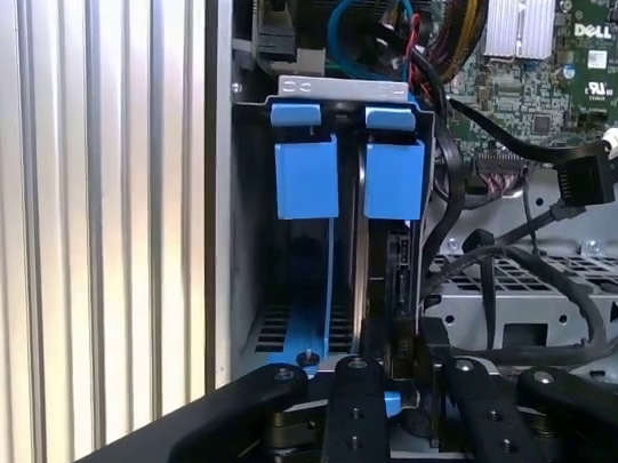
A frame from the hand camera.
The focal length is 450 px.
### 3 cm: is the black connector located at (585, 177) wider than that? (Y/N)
N

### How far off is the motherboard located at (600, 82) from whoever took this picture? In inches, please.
roughly 12 in

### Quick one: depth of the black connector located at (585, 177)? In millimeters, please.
roughly 127 mm

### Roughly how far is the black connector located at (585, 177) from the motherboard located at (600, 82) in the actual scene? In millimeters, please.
roughly 210 mm

